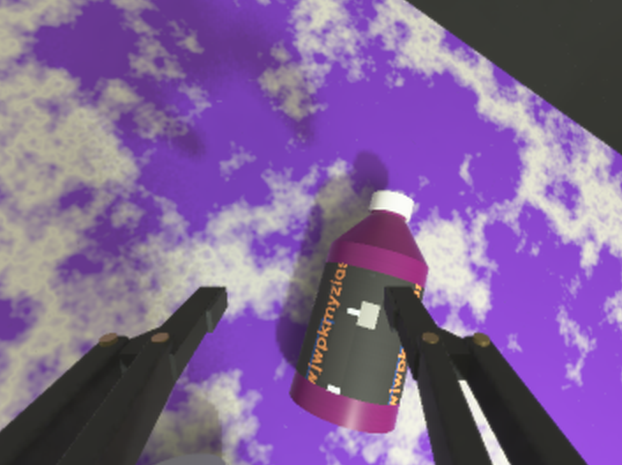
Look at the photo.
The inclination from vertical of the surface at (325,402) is 54 deg.
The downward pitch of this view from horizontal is 78 deg.
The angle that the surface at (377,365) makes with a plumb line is 85 deg.
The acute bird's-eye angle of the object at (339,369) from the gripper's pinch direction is 74 deg.
